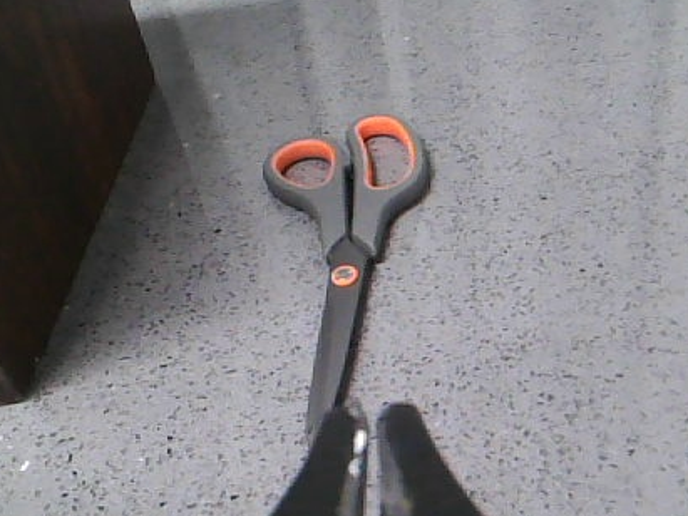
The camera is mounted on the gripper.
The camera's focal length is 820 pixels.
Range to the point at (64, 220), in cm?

36.4 cm

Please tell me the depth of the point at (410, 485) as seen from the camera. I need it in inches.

3.5 in

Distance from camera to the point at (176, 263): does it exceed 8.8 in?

yes

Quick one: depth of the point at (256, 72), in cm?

50.0 cm

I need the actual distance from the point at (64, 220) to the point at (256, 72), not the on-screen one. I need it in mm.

180 mm

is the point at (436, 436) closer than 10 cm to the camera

no

